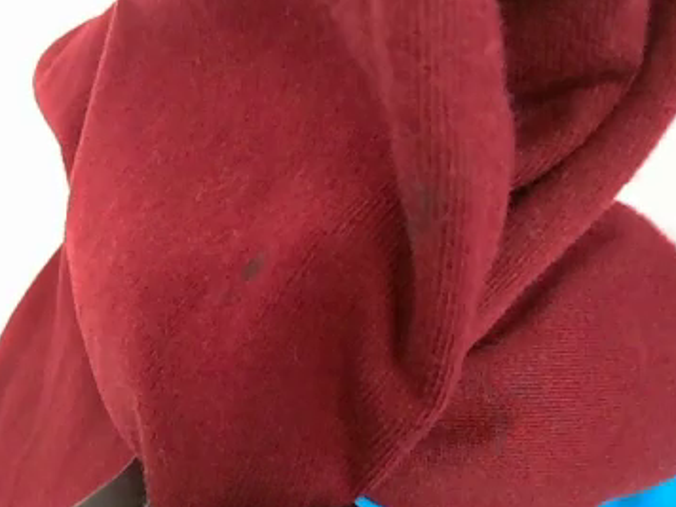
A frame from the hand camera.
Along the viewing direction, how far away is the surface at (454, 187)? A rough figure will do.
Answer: The surface at (454, 187) sits 0.10 meters from the camera.
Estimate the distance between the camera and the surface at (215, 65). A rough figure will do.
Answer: The distance between the lens and the surface at (215, 65) is 0.12 meters.
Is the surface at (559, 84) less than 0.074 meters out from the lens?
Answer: no
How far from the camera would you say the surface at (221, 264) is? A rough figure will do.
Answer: The surface at (221, 264) lies at roughly 0.11 meters from the camera.
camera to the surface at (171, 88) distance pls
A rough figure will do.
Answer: The depth of the surface at (171, 88) is 0.13 meters.
